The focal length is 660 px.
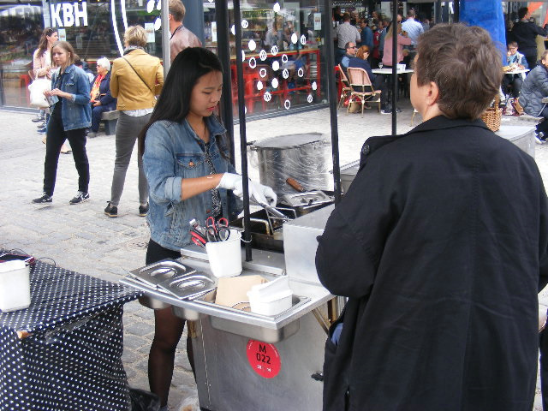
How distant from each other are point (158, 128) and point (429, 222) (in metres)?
1.46

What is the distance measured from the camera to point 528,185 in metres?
1.68

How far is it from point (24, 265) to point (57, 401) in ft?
1.67

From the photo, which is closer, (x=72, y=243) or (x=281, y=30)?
(x=72, y=243)

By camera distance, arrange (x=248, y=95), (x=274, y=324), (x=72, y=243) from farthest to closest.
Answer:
(x=248, y=95)
(x=72, y=243)
(x=274, y=324)

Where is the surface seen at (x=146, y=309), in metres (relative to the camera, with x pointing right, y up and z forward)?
(-0.86, -0.70, 4.46)

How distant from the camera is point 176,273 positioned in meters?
2.59

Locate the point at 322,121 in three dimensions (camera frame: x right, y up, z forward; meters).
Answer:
(0.86, 1.50, 11.74)

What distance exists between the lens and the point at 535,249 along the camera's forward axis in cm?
171

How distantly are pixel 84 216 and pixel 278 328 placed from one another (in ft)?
16.1

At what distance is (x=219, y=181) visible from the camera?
2643 mm

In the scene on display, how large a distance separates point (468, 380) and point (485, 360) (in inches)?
2.7

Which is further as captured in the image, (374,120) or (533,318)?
(374,120)

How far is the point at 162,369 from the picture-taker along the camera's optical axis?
2920mm

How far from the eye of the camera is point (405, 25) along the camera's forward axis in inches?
510

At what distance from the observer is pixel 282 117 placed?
481 inches

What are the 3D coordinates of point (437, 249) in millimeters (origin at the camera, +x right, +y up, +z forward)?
(396, -107, 1605)

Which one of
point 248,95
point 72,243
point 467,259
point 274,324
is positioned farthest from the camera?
point 248,95

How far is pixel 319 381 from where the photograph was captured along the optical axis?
2.59m

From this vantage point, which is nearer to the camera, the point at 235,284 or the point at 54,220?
the point at 235,284

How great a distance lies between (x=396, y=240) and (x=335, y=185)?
81cm

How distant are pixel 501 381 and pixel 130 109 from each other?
5.07 metres

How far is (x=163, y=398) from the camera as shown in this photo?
296 centimetres
